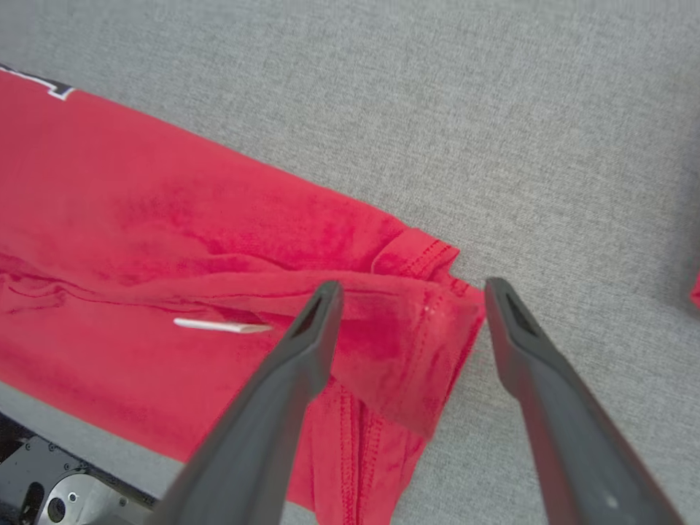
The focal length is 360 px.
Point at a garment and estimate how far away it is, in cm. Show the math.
Location: (116, 228)
Opposite edges: (102, 427), (223, 147)
Span in the image = √((223 − 102)² + (427 − 147)²) = 305 px
Actual span ≈ 15.0 cm
Depth = focal length × actual span ÷ span in the image = 360 × 15.0 ÷ 305 = 17.7 cm
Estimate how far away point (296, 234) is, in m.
0.16
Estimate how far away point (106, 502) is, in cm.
17.9
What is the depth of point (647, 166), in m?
0.16
